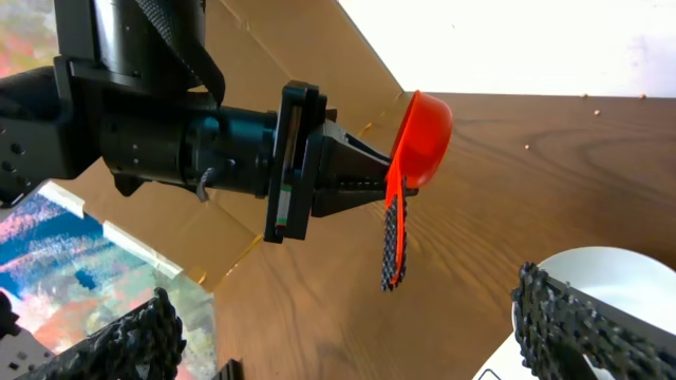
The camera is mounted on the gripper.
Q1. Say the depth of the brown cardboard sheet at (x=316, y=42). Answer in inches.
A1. Approx. 35.6in

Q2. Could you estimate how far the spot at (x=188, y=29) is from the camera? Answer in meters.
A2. Approx. 0.179m

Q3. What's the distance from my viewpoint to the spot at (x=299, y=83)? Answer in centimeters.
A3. Approx. 20.7cm

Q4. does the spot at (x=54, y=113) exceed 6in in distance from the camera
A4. Yep

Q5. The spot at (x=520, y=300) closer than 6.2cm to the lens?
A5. Nope

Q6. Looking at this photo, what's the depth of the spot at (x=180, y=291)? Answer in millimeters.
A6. Approx. 969mm

